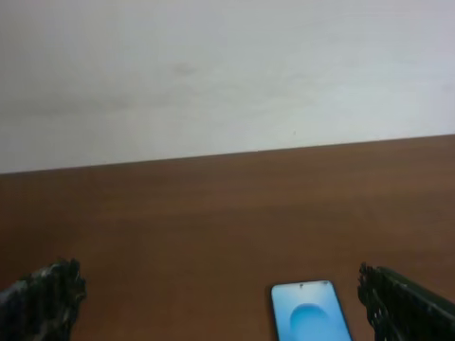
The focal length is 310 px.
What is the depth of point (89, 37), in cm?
47.5
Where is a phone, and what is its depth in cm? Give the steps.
Pixel: (310, 321)
Edge pixels: (275, 316), (340, 310)
Span in pixels = sqrt((340 - 275)**2 + (316 - 310)**2) = 65 px
Real span ~ 7.3 cm
Distance from the camera = focal length * real span / span in pixels = 310 * 7.3 / 65 = 34.8 cm
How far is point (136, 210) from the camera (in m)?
0.506
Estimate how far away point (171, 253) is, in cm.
43.2
